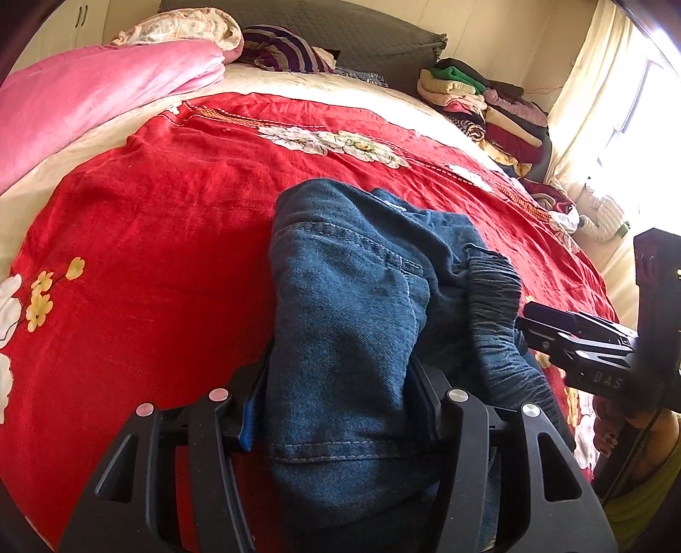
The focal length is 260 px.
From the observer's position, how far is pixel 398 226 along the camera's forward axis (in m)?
0.14

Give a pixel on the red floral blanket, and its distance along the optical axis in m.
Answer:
[149,238], 0.133 m

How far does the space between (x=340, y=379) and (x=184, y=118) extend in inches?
15.74

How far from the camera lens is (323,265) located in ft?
0.34

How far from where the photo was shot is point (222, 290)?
0.13m

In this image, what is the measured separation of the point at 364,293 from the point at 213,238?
4.14 inches

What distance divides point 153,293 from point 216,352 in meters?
0.05

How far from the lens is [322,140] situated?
305 millimetres

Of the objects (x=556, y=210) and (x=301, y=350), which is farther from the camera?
(x=556, y=210)

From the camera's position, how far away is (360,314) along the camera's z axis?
91 mm

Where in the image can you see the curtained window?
[605, 128]

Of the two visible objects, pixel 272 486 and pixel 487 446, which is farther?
pixel 272 486

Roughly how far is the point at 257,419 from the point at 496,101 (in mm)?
1923

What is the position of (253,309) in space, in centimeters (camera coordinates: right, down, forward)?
(-4.4, 1.5, 13.0)

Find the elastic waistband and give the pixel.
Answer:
(498, 306)

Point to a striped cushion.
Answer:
[285,49]

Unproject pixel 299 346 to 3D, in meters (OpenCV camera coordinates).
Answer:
(-0.012, 0.021, 0.082)

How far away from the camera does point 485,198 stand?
0.35 meters

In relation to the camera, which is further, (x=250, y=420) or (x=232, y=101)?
(x=232, y=101)

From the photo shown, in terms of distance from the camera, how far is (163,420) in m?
0.06

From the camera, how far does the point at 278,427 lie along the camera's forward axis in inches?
2.66

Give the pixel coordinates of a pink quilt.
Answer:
(85,98)
